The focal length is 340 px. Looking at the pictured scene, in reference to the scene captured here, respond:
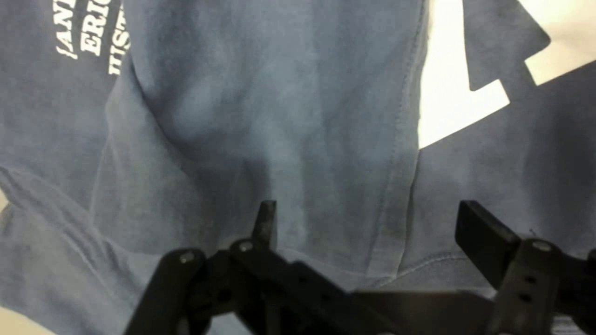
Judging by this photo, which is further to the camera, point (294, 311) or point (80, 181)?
point (80, 181)

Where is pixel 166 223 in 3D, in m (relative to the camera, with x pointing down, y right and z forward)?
(0.027, -0.067, 0.171)

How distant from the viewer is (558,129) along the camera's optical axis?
0.526 feet

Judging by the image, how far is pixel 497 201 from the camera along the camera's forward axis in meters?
0.181

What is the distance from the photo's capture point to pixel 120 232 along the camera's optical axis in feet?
0.568

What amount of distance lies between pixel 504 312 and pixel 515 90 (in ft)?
0.401

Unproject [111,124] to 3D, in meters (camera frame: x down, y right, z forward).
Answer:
(-0.022, -0.092, 0.167)

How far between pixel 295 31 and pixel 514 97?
0.108m

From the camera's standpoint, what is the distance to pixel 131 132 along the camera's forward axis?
0.161 m

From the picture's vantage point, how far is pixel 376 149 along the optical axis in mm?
174

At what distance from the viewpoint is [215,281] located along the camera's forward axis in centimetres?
11.1

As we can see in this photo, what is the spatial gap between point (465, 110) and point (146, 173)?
15.8 cm

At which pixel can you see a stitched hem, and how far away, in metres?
[404,186], 0.182 metres

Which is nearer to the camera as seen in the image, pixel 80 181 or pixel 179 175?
pixel 179 175

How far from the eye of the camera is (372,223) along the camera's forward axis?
19.1 cm

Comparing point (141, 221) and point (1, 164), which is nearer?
point (141, 221)

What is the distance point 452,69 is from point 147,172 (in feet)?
0.505

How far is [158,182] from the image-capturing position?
16.6 cm
